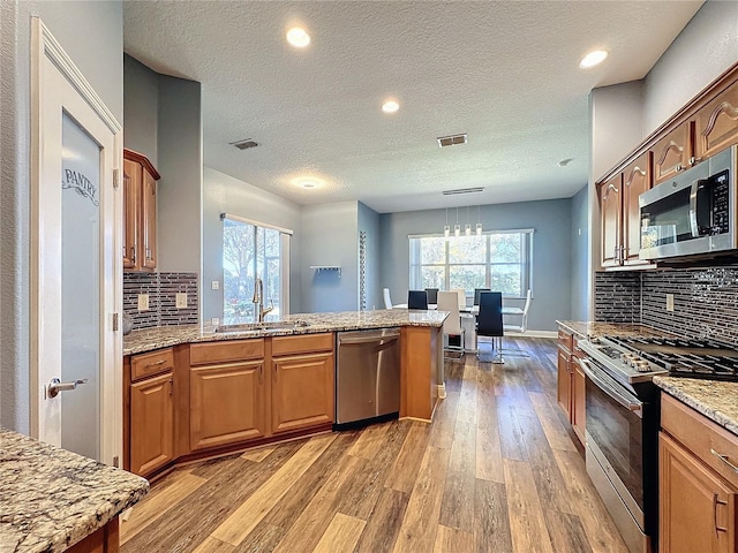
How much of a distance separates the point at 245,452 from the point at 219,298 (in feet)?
8.28

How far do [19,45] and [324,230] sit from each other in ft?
18.7

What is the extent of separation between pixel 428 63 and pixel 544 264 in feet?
18.2

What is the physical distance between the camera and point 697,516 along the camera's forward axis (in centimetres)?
105

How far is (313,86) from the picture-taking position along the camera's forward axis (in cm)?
269

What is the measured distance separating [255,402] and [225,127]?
2.78 metres

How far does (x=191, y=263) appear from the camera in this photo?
2615mm

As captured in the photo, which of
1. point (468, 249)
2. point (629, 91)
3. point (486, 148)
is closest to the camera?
point (629, 91)

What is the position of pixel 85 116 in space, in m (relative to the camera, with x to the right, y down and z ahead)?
(-1.22, -0.69, 1.38)

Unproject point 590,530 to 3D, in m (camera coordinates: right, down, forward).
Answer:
(1.09, 1.24, 1.58)

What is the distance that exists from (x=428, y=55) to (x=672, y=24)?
1.50 meters

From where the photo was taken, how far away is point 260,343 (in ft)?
7.70

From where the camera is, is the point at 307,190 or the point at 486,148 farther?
the point at 307,190

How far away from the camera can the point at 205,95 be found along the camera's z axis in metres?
2.81

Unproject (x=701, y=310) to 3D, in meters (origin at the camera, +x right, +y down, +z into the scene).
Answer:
(2.03, 0.21, 1.97)

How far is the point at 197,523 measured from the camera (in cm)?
162

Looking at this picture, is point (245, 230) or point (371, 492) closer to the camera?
point (371, 492)

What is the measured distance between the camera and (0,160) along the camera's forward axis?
0.94 meters

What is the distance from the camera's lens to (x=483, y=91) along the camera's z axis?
2.72m

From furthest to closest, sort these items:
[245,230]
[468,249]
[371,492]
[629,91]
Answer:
[468,249] > [245,230] > [629,91] > [371,492]

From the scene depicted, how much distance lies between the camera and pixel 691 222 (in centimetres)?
143

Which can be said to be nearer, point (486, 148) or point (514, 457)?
point (514, 457)

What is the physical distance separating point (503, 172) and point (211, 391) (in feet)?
15.4
